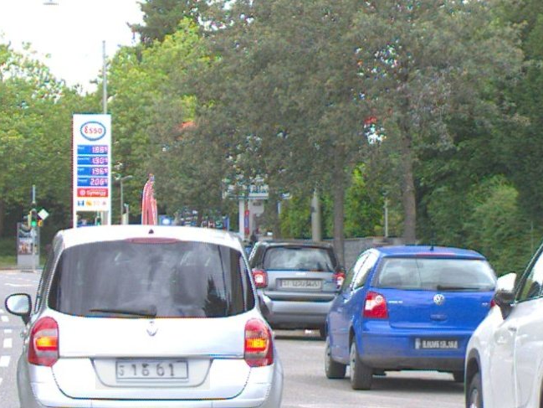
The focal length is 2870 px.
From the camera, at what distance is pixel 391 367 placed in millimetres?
28665

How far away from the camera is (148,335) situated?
17.1 m

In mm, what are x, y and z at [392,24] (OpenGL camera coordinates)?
(1876, 2749, -44353)

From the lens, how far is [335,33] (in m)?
45.6

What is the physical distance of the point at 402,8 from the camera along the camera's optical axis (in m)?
45.6

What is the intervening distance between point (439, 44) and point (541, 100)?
6779 millimetres

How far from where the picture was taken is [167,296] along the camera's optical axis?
1708cm

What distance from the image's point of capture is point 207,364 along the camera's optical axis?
17042 mm

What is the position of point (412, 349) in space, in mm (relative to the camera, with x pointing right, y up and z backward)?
(1402, -1442, -28552)

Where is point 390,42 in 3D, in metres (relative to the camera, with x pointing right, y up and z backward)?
(1.83, 2.47, -44.15)

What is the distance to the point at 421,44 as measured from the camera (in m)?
44.6

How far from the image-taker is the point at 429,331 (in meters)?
28.6

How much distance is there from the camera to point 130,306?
55.8 feet
